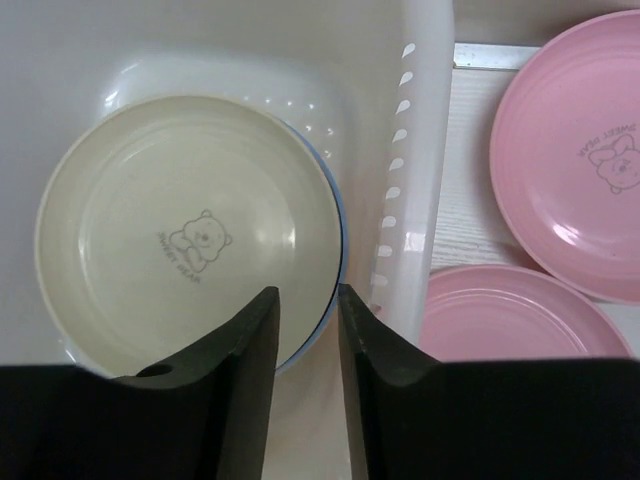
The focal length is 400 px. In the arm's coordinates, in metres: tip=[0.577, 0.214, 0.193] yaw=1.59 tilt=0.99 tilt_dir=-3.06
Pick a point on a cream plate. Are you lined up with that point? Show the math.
Cream plate: pixel (191, 230)
Spot straight below the gripper: (331, 291)
Gap right in the image ≈ -0.102 m
Gap up in the image ≈ 0.044 m
Image right, in the arm's axes = (cos(yaw), sin(yaw)) = (cos(1.59), sin(1.59)) = (-0.019, 1.000)
Image up, in the arm's axes = (-sin(yaw), cos(yaw)) = (-1.000, -0.019)
Move = gap right × image right + gap up × image up = -0.102 × (-0.019, 1.000) + 0.044 × (-1.000, -0.019) = (-0.042, -0.103) m
New position = tip + move = (0.577, 0.214) + (-0.042, -0.103) = (0.535, 0.111) m
Distance to move = √((-0.042)² + (-0.103)²) = 0.111 m
Lined up (within 0.02 m)? 0.111 ≥ 0.02, so no
